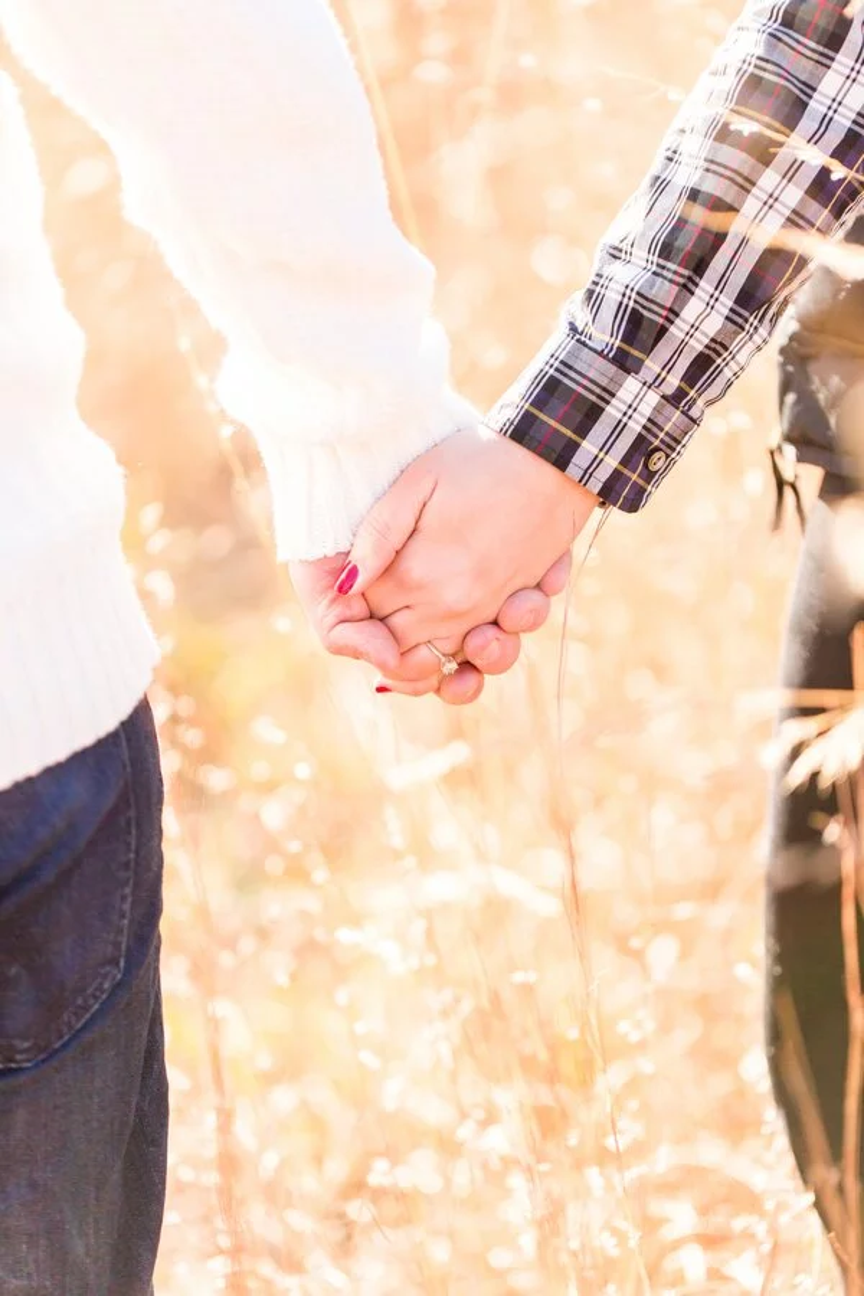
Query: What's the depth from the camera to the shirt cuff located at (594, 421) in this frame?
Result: 97.9 cm.
